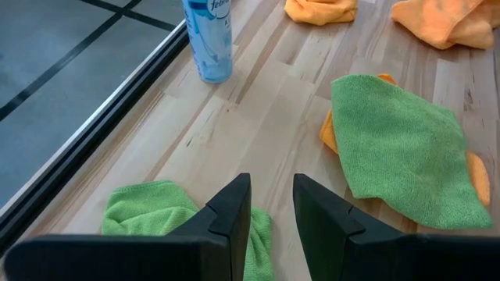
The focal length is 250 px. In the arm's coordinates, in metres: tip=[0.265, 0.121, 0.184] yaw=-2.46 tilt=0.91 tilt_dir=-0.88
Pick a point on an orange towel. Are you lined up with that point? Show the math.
Orange towel: pixel (480, 179)
Going straight down, the gripper lands at: (265, 252)
Offset right in the picture ≈ 0.265 m
Offset up in the picture ≈ 0.082 m
Picture right, in the arm's axes = (cos(yaw), sin(yaw)) = (cos(-2.46), sin(-2.46)) = (-0.777, -0.630)
Picture up, in the arm's axes = (-sin(yaw), cos(yaw)) = (0.630, -0.777)
Move = offset right × picture right + offset up × picture up = 0.265 × (-0.777, -0.630) + 0.082 × (0.630, -0.777) = (-0.154, -0.231) m
Goal = tip + move = (0.265, 0.121) + (-0.154, -0.231) = (0.111, -0.110) m
Length of the move = √((-0.154)² + (-0.231)²) = 0.278 m
Lined up (within 0.02 m)? 0.278 ≥ 0.02, so no
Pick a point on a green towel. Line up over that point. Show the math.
Green towel: pixel (401, 144)
Going straight down, the gripper lands at: (265, 252)
Offset right in the picture ≈ 0.158 m
Offset up in the picture ≈ 0.110 m
Picture right, in the arm's axes = (cos(yaw), sin(yaw)) = (cos(-2.46), sin(-2.46)) = (-0.777, -0.630)
Picture up, in the arm's axes = (-sin(yaw), cos(yaw)) = (0.630, -0.777)
Move = offset right × picture right + offset up × picture up = 0.158 × (-0.777, -0.630) + 0.110 × (0.630, -0.777) = (-0.053, -0.185) m
Goal = tip + move = (0.265, 0.121) + (-0.053, -0.185) = (0.212, -0.064) m
Length of the move = √((-0.053)² + (-0.185)²) = 0.192 m
Lined up before the move (within 0.02 m)? 0.192 ≥ 0.02, so no
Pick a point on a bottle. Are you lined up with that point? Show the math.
Bottle: pixel (207, 12)
Going straight down, the gripper lands at: (265, 252)
Offset right in the picture ≈ -0.063 m
Offset up in the picture ≈ 0.243 m
Picture right, in the arm's axes = (cos(yaw), sin(yaw)) = (cos(-2.46), sin(-2.46)) = (-0.777, -0.630)
Picture up, in the arm's axes = (-sin(yaw), cos(yaw)) = (0.630, -0.777)
Move = offset right × picture right + offset up × picture up = -0.063 × (-0.777, -0.630) + 0.243 × (0.630, -0.777) = (0.202, -0.149) m
Goal = tip + move = (0.265, 0.121) + (0.202, -0.149) = (0.467, -0.028) m
Length of the move = √(0.202² + (-0.149)²) = 0.251 m
Lined up (within 0.02 m)? 0.251 ≥ 0.02, so no
